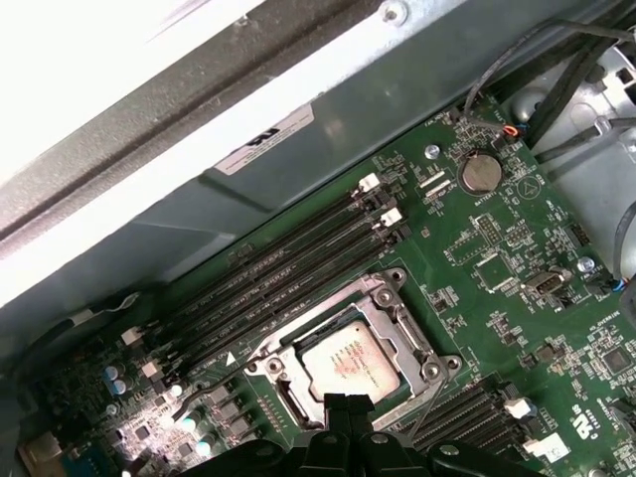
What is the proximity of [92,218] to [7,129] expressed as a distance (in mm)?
242

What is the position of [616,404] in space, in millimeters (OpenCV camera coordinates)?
(157, 85, 205)

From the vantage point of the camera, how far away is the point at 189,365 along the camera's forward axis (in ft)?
0.71

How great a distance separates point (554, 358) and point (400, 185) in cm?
12.3

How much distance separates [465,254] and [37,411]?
0.751 feet

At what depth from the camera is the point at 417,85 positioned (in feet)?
0.49

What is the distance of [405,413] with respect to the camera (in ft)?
0.69

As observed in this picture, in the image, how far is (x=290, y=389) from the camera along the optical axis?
210mm

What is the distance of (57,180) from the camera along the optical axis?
68mm

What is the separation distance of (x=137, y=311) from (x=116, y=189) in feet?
0.57

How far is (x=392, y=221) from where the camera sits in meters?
0.20

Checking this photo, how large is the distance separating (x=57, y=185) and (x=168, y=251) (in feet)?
0.37

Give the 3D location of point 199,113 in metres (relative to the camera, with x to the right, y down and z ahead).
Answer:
(-0.021, -0.023, 0.068)

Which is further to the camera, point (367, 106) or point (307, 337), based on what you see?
point (307, 337)

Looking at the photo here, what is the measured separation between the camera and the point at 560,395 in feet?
0.68

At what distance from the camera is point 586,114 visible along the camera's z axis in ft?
0.73

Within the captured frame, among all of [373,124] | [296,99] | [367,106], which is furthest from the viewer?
[373,124]

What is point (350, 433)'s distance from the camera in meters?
0.12

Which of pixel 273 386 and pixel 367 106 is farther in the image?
pixel 273 386

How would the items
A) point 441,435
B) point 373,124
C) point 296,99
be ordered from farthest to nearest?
1. point 441,435
2. point 373,124
3. point 296,99

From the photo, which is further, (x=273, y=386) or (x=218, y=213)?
(x=273, y=386)

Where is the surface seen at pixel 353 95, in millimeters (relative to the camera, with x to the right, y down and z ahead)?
(10, -44, 116)

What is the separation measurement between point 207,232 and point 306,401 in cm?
10.6
